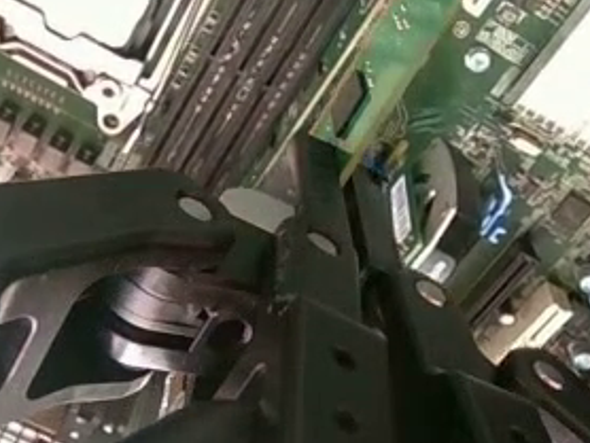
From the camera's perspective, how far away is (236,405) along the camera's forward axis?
91 millimetres

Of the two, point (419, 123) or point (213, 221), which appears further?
point (419, 123)

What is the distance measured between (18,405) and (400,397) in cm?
5.0

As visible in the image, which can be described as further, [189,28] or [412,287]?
[189,28]

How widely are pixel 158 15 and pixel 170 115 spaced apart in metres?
0.035

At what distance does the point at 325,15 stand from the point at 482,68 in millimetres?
53

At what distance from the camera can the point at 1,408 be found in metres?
0.095

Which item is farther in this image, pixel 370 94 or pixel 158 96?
pixel 158 96

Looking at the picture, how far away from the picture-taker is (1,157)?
30.2cm

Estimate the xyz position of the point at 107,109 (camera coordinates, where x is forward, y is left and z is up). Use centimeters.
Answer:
(28.6, 6.4, 3.8)

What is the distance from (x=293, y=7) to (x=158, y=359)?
6.91 inches

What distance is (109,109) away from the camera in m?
0.286

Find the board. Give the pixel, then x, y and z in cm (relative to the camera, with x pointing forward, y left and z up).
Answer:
[408,49], at (16.9, -2.2, 3.4)

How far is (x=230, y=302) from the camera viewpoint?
11.8 cm

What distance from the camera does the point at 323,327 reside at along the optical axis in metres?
0.100

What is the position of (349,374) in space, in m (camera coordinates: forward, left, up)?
(0.093, -0.006, -0.017)

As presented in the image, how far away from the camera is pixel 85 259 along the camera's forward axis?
9.9 cm

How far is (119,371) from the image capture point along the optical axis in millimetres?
110
